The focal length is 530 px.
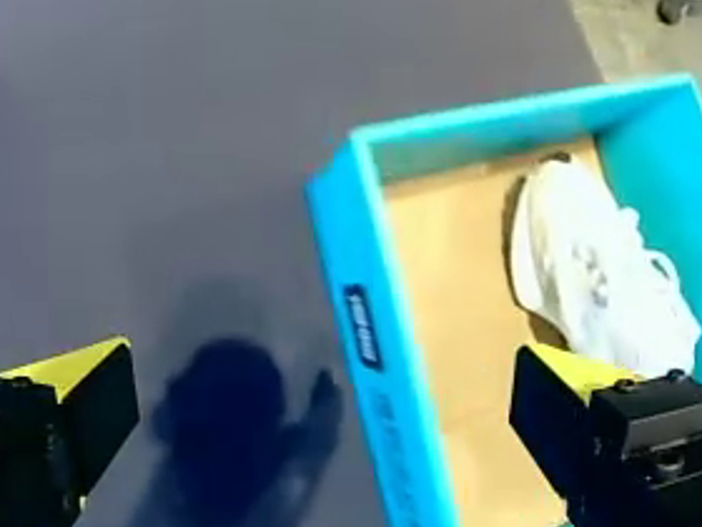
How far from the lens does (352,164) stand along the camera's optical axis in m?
0.276

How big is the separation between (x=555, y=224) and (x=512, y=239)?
0.199ft

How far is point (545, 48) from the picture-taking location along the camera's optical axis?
477mm

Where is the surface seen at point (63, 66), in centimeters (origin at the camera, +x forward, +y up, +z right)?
(36.1, 15.1, -23.4)

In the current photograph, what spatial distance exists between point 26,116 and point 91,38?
85 millimetres

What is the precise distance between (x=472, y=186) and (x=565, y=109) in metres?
0.124

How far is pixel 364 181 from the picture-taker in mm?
267

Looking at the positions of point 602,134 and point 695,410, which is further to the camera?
point 602,134

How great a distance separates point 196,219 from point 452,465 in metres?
0.283

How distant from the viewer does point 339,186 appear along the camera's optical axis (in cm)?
31.2

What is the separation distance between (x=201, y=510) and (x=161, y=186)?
0.824 ft

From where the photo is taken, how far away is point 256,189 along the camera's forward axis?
1.294 ft

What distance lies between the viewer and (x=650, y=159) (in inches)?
16.13

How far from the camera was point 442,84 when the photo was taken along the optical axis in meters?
0.442

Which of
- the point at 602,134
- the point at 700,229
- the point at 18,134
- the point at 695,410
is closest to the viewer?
the point at 695,410

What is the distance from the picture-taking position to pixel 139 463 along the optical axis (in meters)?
0.356

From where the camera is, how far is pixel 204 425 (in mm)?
371

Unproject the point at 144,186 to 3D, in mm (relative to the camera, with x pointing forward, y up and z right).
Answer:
(373, 54, -156)

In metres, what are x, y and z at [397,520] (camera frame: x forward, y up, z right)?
(0.381, -0.205, 0.037)

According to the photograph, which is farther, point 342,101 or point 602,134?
point 602,134

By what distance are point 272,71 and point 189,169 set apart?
0.348 feet

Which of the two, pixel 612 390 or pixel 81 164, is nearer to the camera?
pixel 612 390

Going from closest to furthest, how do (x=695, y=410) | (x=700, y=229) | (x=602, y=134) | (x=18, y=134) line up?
(x=695, y=410) → (x=18, y=134) → (x=700, y=229) → (x=602, y=134)
